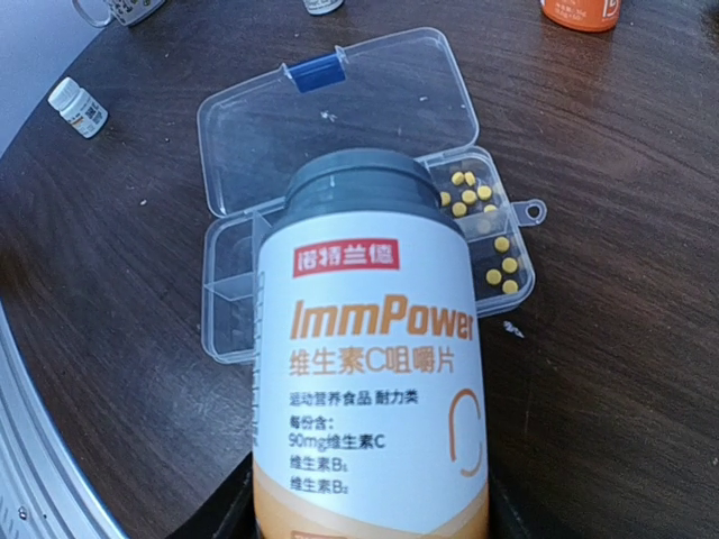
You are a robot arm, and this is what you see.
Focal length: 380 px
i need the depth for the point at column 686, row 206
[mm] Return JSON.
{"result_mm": 125}

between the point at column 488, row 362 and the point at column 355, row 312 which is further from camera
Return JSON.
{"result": "point at column 488, row 362"}

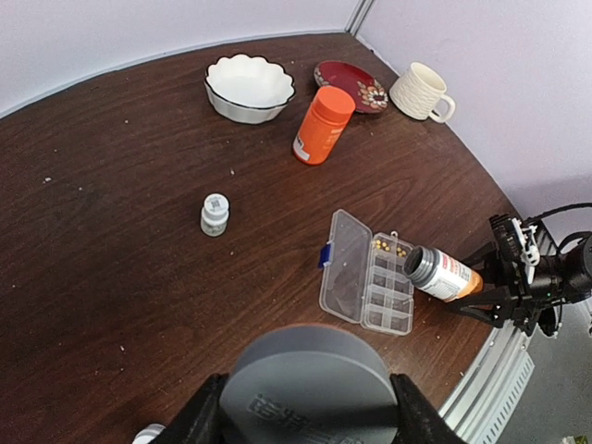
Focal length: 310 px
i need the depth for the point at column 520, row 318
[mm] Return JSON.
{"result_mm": 311}

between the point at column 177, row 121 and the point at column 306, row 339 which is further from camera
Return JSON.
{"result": "point at column 177, row 121"}

